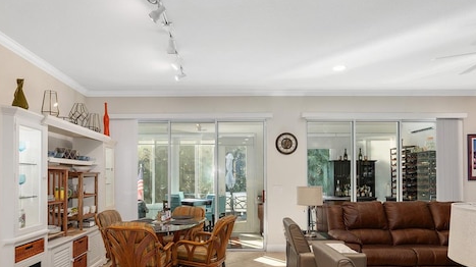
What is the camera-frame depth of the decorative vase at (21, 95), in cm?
297.5
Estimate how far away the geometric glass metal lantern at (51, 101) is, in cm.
394.7
